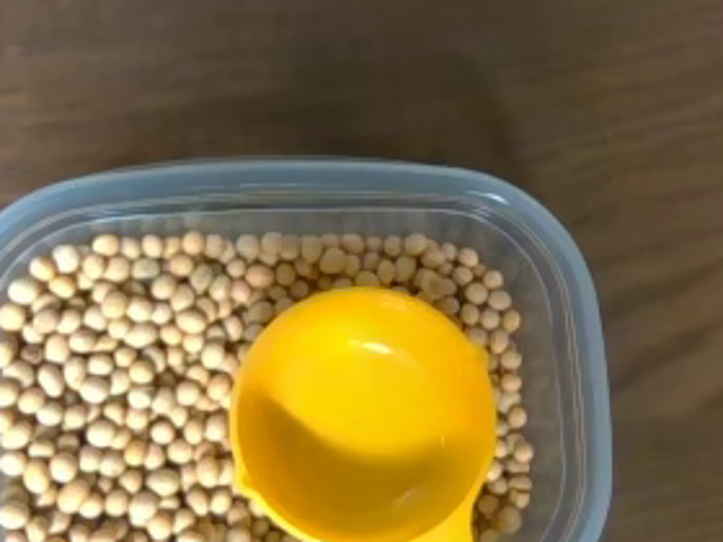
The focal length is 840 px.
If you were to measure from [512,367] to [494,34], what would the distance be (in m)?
0.129

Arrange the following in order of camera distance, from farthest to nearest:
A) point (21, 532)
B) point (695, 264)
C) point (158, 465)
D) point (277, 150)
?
point (695, 264) → point (277, 150) → point (158, 465) → point (21, 532)

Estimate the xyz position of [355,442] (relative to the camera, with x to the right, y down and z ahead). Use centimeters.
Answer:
(-0.2, 4.3, 20.8)

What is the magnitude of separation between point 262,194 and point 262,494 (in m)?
0.073

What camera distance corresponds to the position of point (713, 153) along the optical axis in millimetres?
310

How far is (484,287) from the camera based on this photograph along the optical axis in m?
0.235

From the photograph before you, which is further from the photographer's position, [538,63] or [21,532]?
[538,63]

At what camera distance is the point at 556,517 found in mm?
212

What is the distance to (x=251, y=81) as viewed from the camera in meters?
0.283

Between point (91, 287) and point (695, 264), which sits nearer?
point (91, 287)

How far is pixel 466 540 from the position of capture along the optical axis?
19.6 cm

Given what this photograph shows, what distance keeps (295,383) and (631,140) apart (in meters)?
0.166

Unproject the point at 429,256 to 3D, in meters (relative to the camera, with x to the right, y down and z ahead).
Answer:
(0.019, -0.004, 0.235)

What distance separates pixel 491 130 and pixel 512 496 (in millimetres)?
131

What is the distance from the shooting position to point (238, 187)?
0.682 feet

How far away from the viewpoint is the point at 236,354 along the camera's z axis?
222mm

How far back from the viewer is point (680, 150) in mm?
308
